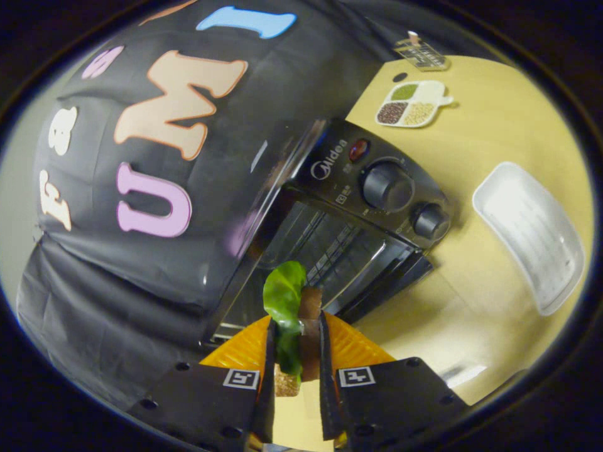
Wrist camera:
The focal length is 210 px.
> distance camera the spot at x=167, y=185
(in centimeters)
54.2 cm
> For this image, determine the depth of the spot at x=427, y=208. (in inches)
6.1 in
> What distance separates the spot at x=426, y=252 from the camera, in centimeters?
21.2 cm
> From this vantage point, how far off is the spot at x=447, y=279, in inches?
7.3 in
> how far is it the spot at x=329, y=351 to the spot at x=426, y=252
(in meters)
0.192 m
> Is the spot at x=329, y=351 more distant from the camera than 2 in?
Yes
